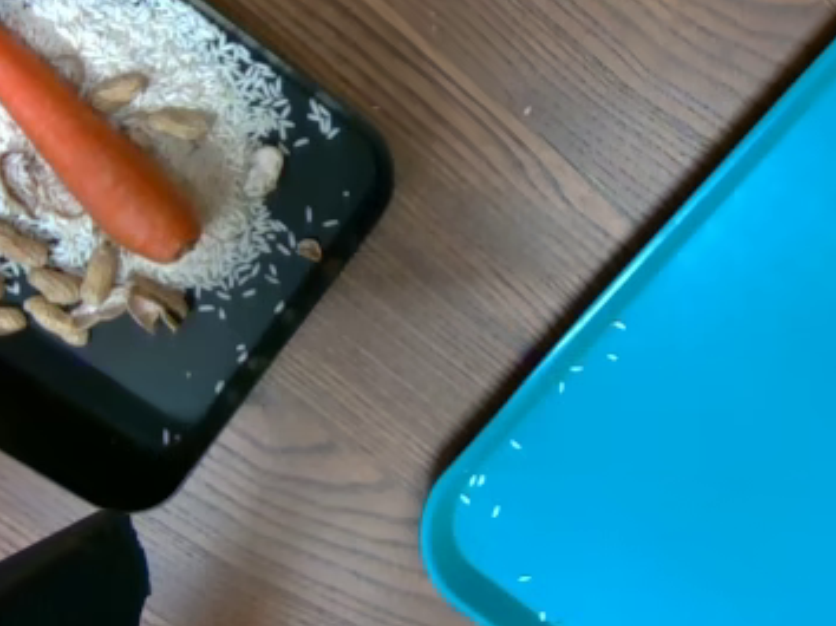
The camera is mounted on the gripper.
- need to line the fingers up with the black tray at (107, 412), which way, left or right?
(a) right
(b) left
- b
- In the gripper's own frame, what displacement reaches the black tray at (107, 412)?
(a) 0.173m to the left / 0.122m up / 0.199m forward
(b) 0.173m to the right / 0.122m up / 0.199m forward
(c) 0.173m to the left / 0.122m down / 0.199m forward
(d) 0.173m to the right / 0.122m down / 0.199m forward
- c
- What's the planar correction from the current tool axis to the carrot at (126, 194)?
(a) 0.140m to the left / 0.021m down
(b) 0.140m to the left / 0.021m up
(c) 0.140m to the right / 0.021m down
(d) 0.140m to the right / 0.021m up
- a
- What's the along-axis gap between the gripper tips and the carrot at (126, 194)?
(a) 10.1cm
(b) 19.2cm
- b
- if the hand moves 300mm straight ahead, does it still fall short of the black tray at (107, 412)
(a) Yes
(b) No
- b
